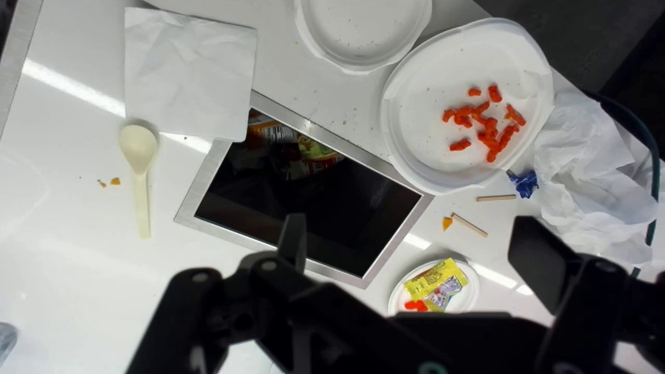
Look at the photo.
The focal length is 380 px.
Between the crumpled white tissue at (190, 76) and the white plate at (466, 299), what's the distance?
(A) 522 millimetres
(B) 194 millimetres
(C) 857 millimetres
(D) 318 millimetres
A
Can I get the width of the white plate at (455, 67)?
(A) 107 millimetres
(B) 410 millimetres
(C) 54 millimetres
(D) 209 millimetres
D
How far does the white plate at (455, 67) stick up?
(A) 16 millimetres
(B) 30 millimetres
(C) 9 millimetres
B
